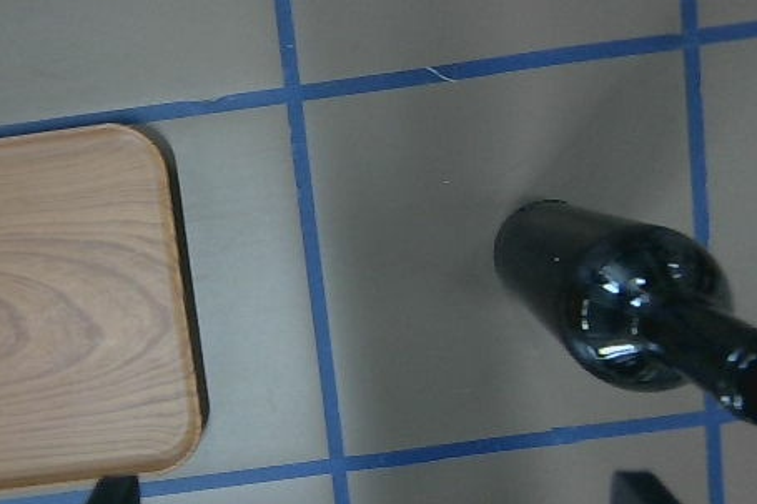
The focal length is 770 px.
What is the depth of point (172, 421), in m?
0.497
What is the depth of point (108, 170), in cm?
47.9
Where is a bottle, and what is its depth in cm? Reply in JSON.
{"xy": [633, 296], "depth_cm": 31.5}
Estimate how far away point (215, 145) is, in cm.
47.8
